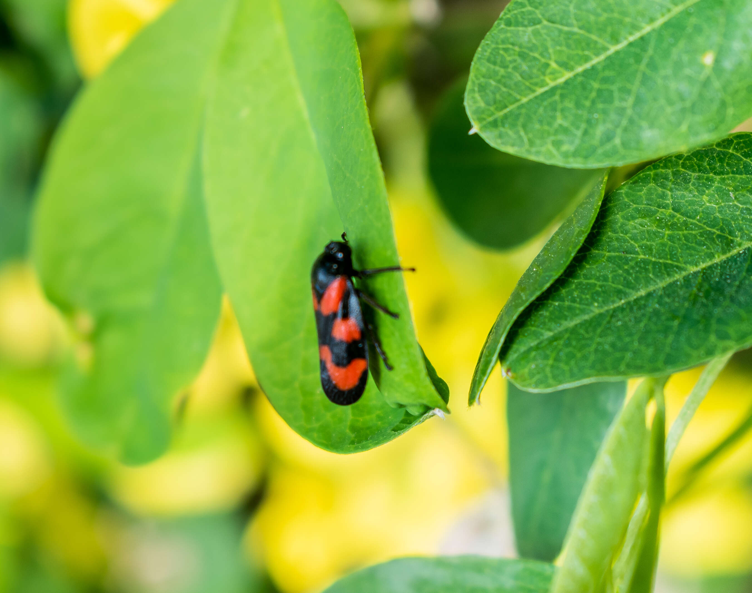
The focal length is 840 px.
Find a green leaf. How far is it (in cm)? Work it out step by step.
Location: (537, 281)
Edges: (470, 403), (605, 177)
Size in pixels = √((605 − 470)² + (403 − 177)²) = 263 px
Actual size ≈ 1.5 cm
Depth = focal length × actual size ÷ size in pixels = 840 × 1.5 ÷ 263 = 4.8 cm
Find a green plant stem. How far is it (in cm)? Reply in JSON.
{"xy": [693, 403], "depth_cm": 5.2}
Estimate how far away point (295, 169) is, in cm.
6.2
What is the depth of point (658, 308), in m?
0.049
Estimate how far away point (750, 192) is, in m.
0.050
